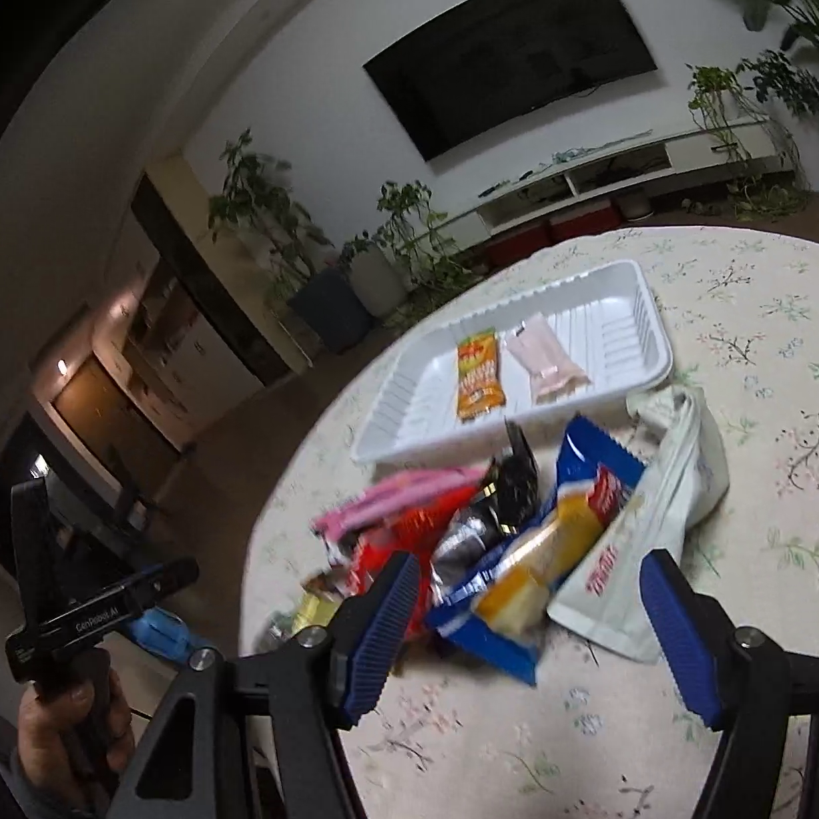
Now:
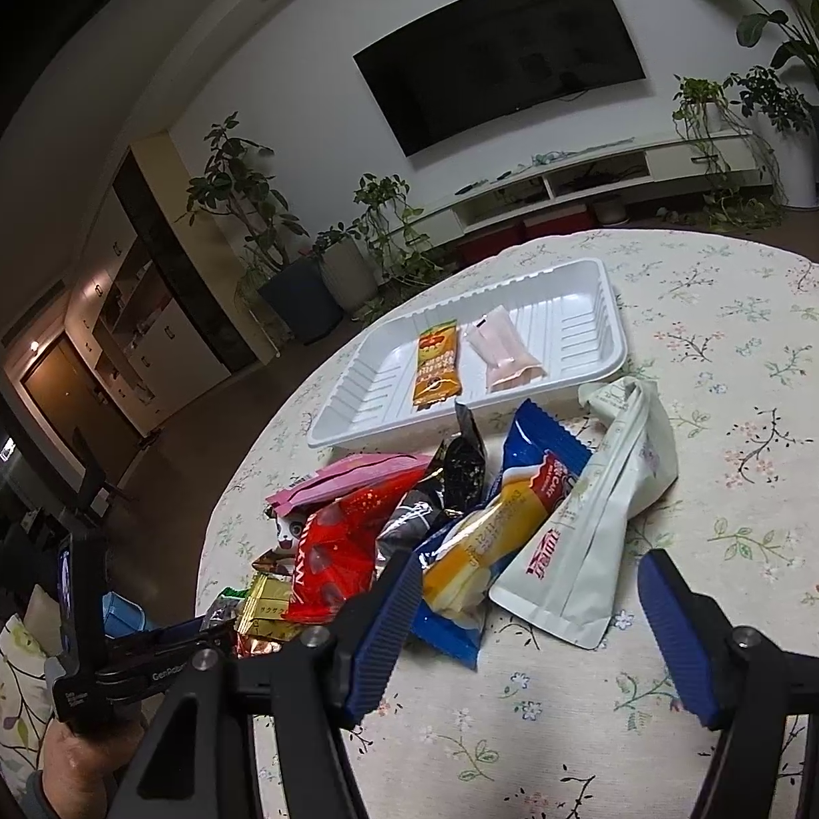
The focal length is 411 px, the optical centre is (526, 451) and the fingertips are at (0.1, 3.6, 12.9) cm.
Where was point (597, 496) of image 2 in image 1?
[654, 511]
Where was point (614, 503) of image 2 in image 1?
[671, 518]
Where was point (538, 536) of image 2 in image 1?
[596, 552]
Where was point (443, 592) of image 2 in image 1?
[502, 611]
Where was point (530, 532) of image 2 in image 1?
[587, 548]
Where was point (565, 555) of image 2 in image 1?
[623, 571]
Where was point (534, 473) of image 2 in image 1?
[588, 489]
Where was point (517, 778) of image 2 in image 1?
[577, 790]
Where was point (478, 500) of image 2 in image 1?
[533, 517]
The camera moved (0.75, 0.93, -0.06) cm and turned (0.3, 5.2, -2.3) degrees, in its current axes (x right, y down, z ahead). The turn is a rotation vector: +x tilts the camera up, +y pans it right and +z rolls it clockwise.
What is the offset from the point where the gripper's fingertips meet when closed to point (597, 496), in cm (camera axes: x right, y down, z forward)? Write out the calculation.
Match in image 1: (654, 511)
Lens distortion: too large to triangulate
Depth ≈ 16.8 cm
Right of the camera = (x - centre x) · depth / focal length = (597 - 526) · 16.8 / 411 = 2.9 cm
Down from the camera = (y - centre y) · depth / focal length = (496 - 451) · 16.8 / 411 = 1.8 cm
From the fingertips = (right, down, depth) - fingertips = (2.9, 1.8, 16.8) - (0.1, 3.6, 12.9) = (2.8, -1.8, 3.9) cm
Would closing now pinch that exact spot? no
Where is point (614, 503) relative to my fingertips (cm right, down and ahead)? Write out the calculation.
Match in image 1: (671, 518)
Lens distortion: too large to triangulate
Depth ≈ 16.4 cm
Right of the camera = (x - centre x) · depth / focal length = (614 - 526) · 16.4 / 411 = 3.5 cm
Down from the camera = (y - centre y) · depth / focal length = (503 - 451) · 16.4 / 411 = 2.1 cm
From the fingertips = (right, down, depth) - fingertips = (3.5, 2.1, 16.4) - (0.1, 3.6, 12.9) = (3.4, -1.5, 3.5) cm
Would closing now pinch that exact spot? no
